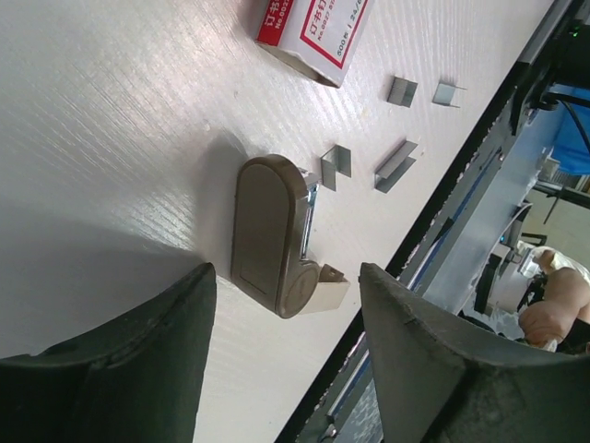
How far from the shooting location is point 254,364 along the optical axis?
215mm

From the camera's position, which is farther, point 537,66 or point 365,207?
point 537,66

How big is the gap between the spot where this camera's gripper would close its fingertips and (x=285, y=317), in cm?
2.1

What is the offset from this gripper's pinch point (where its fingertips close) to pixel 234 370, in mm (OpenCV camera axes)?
(-27, 57, 51)

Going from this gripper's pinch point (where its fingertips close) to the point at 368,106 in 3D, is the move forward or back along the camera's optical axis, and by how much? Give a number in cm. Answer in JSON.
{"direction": "forward", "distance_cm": 4.2}

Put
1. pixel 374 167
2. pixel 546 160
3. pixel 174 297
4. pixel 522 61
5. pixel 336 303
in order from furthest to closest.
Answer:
pixel 546 160 → pixel 522 61 → pixel 374 167 → pixel 336 303 → pixel 174 297

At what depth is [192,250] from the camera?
14.0cm

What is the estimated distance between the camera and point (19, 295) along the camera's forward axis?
98 millimetres

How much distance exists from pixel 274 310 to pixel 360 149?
9.7cm

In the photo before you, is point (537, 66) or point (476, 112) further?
point (537, 66)

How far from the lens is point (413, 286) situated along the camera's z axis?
1.341 ft

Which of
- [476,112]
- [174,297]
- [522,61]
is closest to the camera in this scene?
[174,297]

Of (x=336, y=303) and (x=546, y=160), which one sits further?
(x=546, y=160)

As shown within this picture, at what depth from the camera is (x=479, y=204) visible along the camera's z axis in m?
0.495

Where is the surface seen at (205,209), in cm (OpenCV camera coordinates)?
(-3.1, -0.4, 13.6)

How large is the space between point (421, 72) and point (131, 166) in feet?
0.575

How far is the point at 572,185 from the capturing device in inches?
148.56

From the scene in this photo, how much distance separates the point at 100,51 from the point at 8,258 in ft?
0.174

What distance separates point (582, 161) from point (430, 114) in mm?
776

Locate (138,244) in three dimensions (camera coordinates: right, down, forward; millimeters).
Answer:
(-48, 7, 120)

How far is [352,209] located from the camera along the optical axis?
0.744ft

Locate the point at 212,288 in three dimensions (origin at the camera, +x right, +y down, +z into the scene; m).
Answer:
(-0.029, 0.023, 0.138)

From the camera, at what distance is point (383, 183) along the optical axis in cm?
23.9

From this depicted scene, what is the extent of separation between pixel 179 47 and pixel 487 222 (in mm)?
605

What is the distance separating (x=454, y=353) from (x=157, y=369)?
5.8 cm

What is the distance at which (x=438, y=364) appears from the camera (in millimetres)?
70

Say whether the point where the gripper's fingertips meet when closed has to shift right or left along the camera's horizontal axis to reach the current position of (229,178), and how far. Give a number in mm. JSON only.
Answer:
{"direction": "left", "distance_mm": 20}
